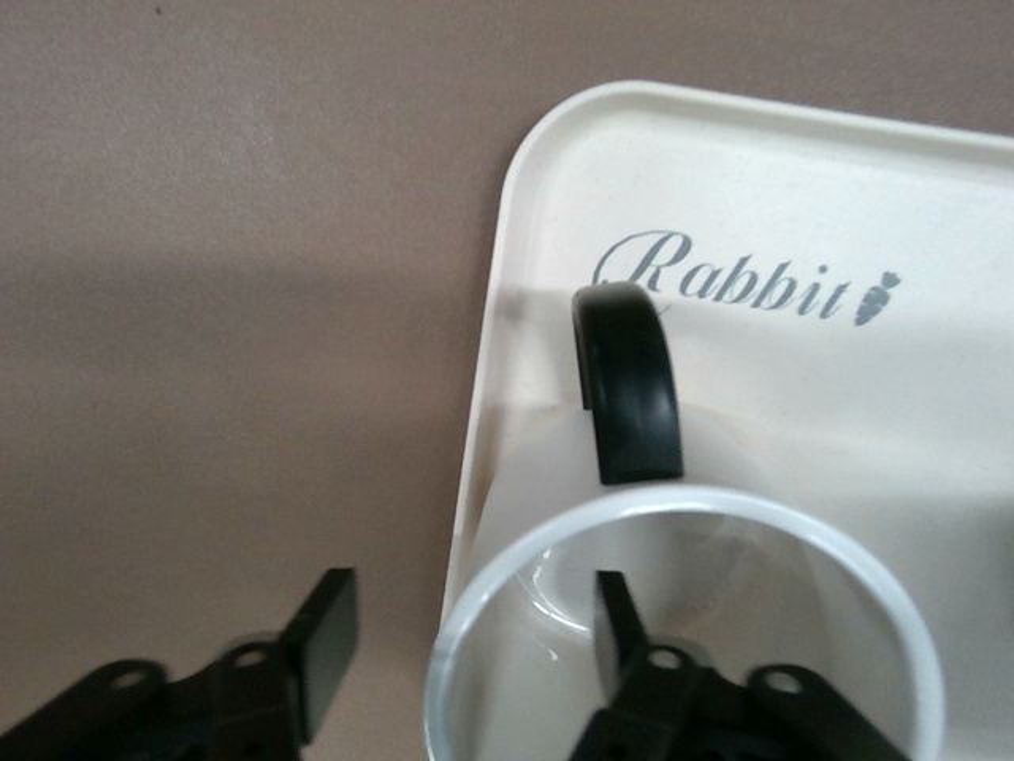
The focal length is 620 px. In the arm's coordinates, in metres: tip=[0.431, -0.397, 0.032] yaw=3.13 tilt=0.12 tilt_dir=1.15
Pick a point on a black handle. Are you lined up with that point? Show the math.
Black handle: pixel (628, 387)
Where the gripper would land: (473, 619)
Gap right in the picture ≈ 0.035 m
Gap up in the picture ≈ 0.070 m
Picture right, in the arm's axes = (cos(yaw), sin(yaw)) = (cos(3.13), sin(3.13)) = (-1.000, 0.012)
Picture up, in the arm's axes = (-sin(yaw), cos(yaw)) = (-0.012, -1.000)
Move = gap right × picture right + gap up × picture up = 0.035 × (-1.000, 0.012) + 0.070 × (-0.012, -1.000) = (-0.036, -0.070) m
New position = tip + move = (0.431, -0.397) + (-0.036, -0.070) = (0.395, -0.467) m
Length of the move = √((-0.036)² + (-0.070)²) = 0.079 m
Lined up (within 0.02 m)? 0.079 ≥ 0.02, so no
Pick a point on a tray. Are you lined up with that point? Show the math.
Tray: pixel (821, 254)
Where the gripper would land: (473, 619)
Gap right in the picture ≈ 0.099 m
Gap up in the picture ≈ 0.095 m
Picture right, in the arm's axes = (cos(yaw), sin(yaw)) = (cos(3.13), sin(3.13)) = (-1.000, 0.012)
Picture up, in the arm's axes = (-sin(yaw), cos(yaw)) = (-0.012, -1.000)
Move = gap right × picture right + gap up × picture up = 0.099 × (-1.000, 0.012) + 0.095 × (-0.012, -1.000) = (-0.100, -0.094) m
New position = tip + move = (0.431, -0.397) + (-0.100, -0.094) = (0.331, -0.491) m
Length of the move = √((-0.100)² + (-0.094)²) = 0.137 m
Lined up (within 0.02 m)? 0.137 ≥ 0.02, so no
